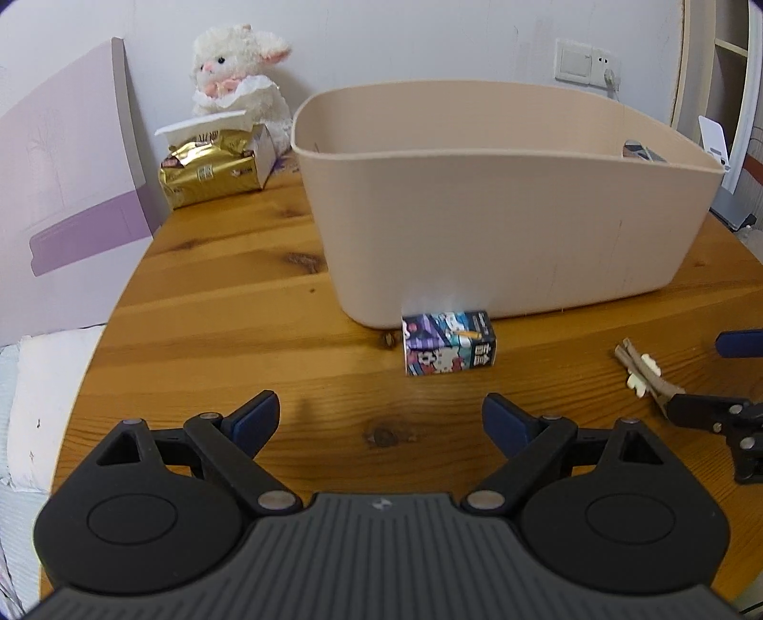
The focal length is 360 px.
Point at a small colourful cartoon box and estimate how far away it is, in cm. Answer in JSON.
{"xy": [449, 342], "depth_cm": 18.8}
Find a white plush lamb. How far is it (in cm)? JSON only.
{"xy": [239, 72], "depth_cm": 39.0}
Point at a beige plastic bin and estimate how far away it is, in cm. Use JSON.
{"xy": [501, 210], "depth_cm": 15.1}
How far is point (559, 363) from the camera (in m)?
0.199
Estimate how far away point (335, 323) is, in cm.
23.7
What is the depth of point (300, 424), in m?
0.186
